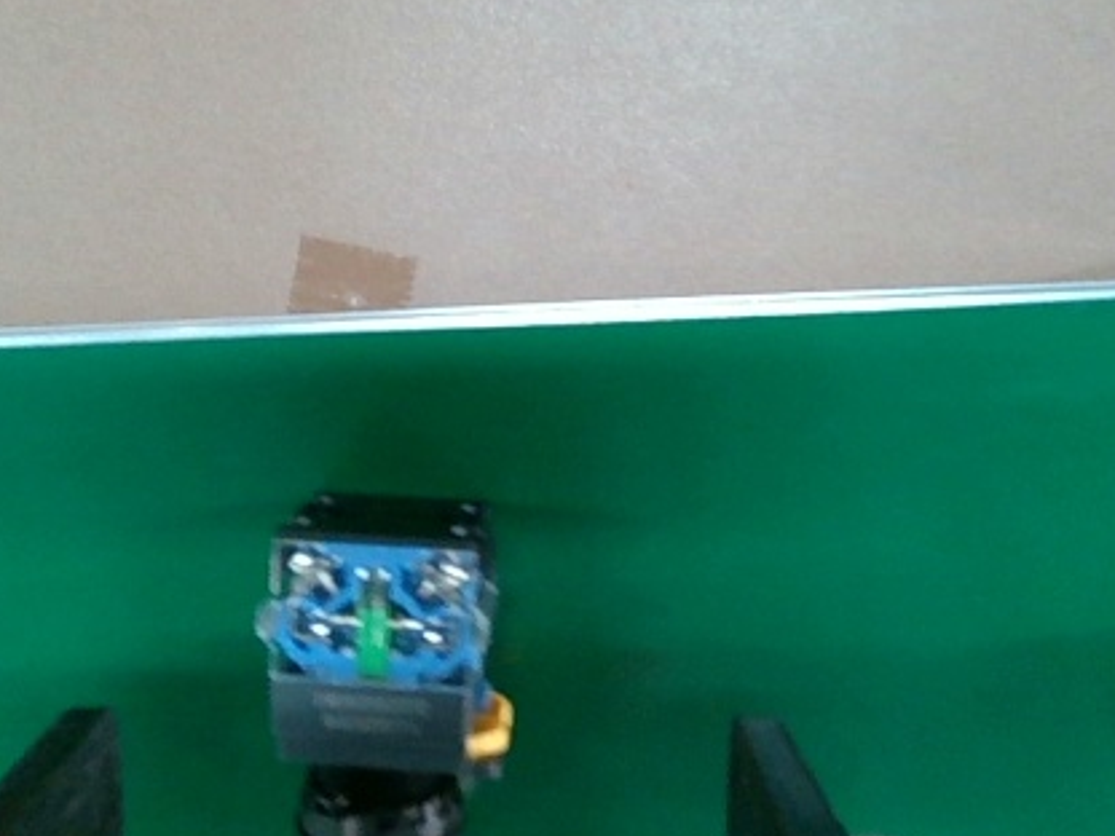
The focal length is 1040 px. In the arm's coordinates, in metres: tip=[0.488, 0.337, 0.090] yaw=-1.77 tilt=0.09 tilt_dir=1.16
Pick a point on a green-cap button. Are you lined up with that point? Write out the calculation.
Green-cap button: pixel (381, 746)
Where the gripper would land: (437, 729)
Error right in the image ≈ -0.009 m
Error up in the image ≈ -0.004 m
Image right, in the arm's axes = (cos(yaw), sin(yaw)) = (cos(-1.77), sin(-1.77)) = (-0.198, -0.980)
Image up, in the arm's axes = (-sin(yaw), cos(yaw)) = (0.980, -0.198)
Move = error right × image right + error up × image up = -0.009 × (-0.198, -0.980) + (-0.004) × (0.980, -0.198) = (-0.002, 0.010) m
New position = tip + move = (0.488, 0.337) + (-0.002, 0.010) = (0.486, 0.347) m
Distance to move = √((-0.002)² + 0.010²) = 0.010 m
Lined up (within 0.02 m)? 0.010 < 0.02, so yes
